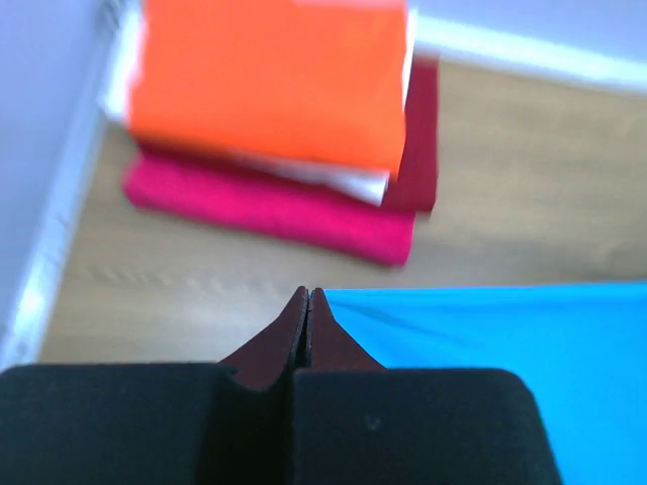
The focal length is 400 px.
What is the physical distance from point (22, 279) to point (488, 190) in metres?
0.478

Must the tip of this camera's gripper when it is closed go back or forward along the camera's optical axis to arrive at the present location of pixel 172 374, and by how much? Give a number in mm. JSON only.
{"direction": "back", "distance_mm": 115}

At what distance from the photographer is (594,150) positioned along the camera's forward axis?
479 mm

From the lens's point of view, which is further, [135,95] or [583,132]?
[583,132]

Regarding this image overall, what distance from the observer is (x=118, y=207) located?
1.255 feet

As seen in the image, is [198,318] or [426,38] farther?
[426,38]

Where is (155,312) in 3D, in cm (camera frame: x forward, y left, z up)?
(36.0, 15.6, -6.0)

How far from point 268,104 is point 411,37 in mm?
182

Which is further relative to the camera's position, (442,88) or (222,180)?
(442,88)

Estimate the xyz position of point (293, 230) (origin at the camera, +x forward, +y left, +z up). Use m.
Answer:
(0.369, 0.030, 0.015)

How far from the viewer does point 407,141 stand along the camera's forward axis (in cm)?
38.9

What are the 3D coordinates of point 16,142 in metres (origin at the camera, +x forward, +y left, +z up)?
(0.353, 0.279, 0.094)

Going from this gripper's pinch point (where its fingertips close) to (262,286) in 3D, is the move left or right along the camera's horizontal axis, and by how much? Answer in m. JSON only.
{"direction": "left", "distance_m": 0.055}

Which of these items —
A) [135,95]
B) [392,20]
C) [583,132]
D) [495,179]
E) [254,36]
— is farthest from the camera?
[583,132]

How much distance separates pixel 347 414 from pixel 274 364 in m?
0.050

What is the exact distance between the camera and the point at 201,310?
36.6 cm

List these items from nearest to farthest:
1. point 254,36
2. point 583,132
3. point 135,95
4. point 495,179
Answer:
point 135,95 → point 254,36 → point 495,179 → point 583,132

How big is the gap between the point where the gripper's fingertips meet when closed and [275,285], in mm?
237

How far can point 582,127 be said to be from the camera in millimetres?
487

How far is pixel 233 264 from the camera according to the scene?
38.2 centimetres

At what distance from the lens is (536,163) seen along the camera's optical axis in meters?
0.462

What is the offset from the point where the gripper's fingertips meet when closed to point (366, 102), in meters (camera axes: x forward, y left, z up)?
(0.190, -0.041, 0.143)

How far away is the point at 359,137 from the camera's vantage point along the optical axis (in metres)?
0.328

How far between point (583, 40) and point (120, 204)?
1.853 feet

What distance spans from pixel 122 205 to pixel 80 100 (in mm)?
150

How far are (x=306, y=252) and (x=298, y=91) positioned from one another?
0.150m

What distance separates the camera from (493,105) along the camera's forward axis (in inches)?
18.82
